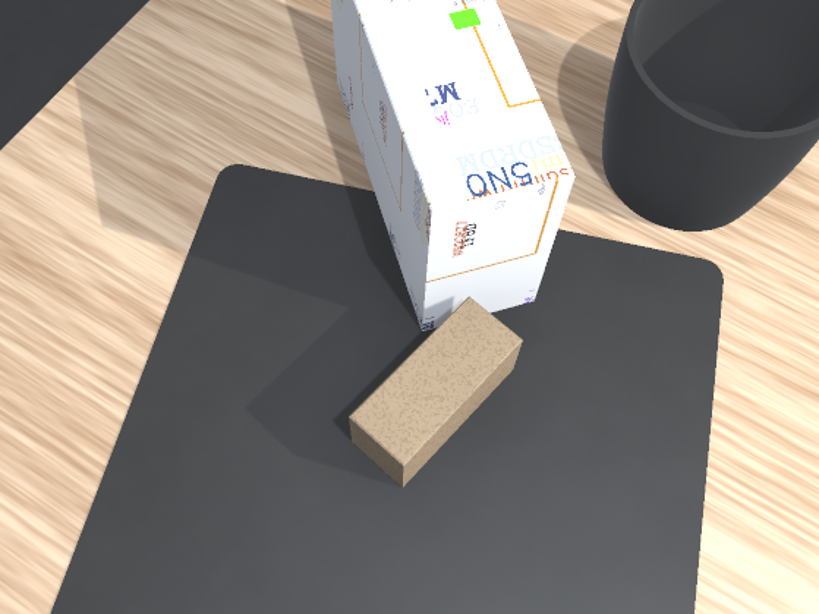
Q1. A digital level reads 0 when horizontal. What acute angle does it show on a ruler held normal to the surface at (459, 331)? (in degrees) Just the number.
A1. 90

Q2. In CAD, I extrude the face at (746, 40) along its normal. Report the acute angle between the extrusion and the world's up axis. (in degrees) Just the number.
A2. 85

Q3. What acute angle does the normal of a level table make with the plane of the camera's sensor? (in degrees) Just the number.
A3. 64

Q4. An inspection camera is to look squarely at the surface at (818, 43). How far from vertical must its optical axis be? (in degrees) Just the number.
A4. 88

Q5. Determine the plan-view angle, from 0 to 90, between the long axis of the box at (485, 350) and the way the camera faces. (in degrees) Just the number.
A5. 40

